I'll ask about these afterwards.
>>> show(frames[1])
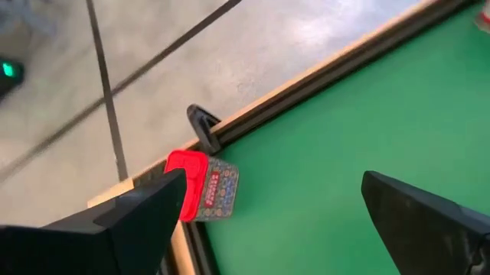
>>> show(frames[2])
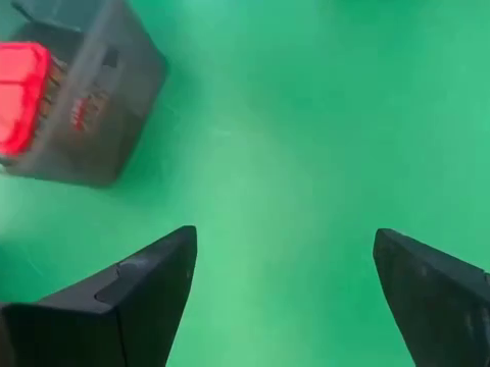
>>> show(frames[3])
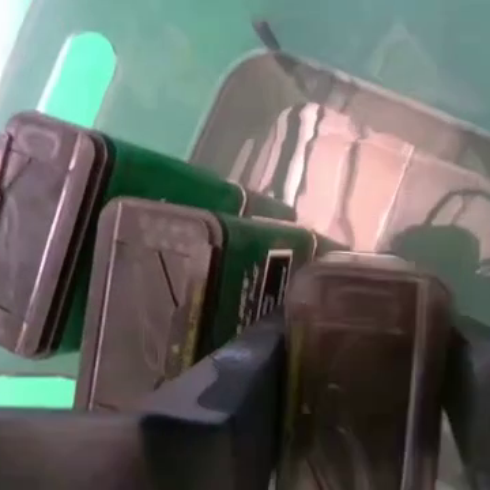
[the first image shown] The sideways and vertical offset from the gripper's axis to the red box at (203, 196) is 5.2 centimetres left and 7.6 centimetres down.
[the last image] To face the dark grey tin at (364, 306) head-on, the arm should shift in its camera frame up.
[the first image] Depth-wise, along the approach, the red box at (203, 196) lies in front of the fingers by 10.8 centimetres.
